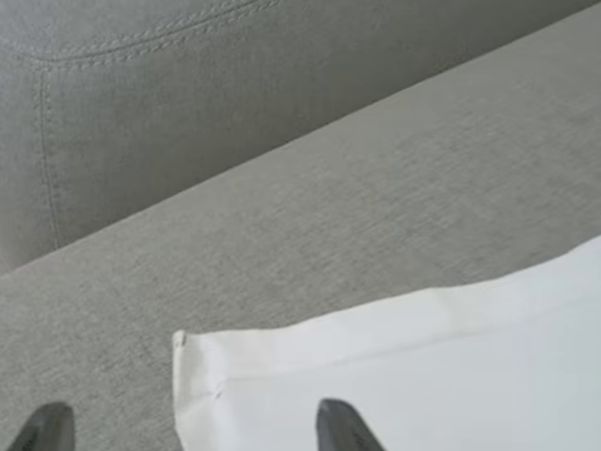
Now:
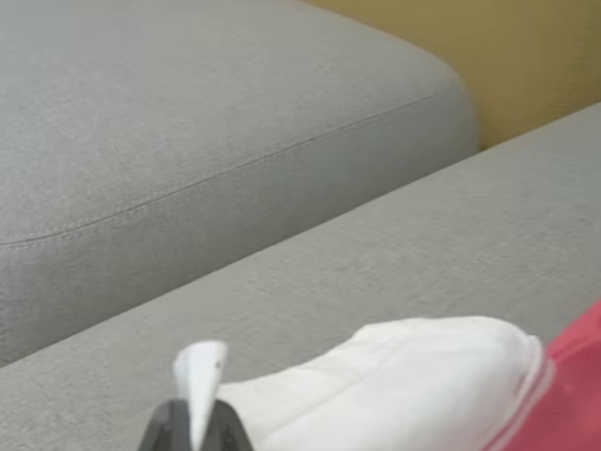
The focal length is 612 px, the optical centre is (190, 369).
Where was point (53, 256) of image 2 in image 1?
[122, 79]
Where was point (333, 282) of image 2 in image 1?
[570, 143]
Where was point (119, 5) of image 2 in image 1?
out of view
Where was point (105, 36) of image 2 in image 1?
out of view
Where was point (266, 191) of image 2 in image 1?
out of view
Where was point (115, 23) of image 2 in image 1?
out of view
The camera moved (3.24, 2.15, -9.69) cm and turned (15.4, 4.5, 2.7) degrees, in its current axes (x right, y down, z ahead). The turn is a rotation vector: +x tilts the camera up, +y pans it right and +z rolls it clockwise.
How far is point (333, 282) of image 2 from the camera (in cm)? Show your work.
Match in image 1: (570, 143)
Lens distortion: too large to triangulate
Depth by eye ≈ 31.8 cm
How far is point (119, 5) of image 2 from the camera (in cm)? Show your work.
Match in image 1: out of view, so can't triangulate
Depth by eye ≈ 71.0 cm
